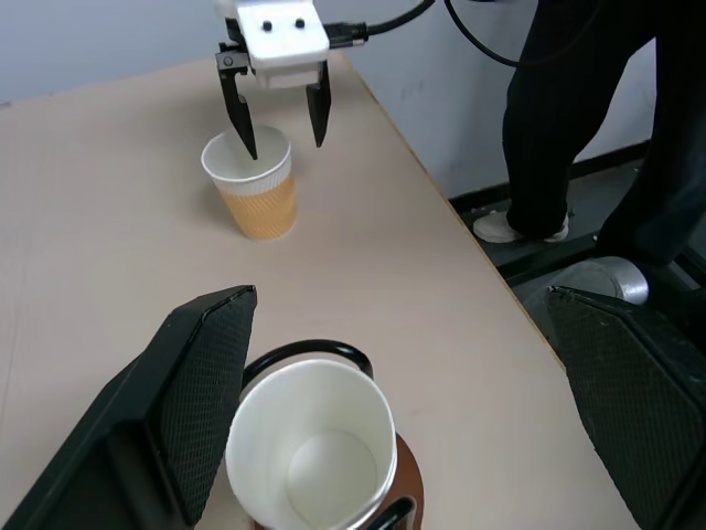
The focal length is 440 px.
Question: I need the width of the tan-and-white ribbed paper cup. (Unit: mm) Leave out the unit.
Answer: 60

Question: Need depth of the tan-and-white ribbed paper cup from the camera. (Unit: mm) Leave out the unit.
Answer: 340

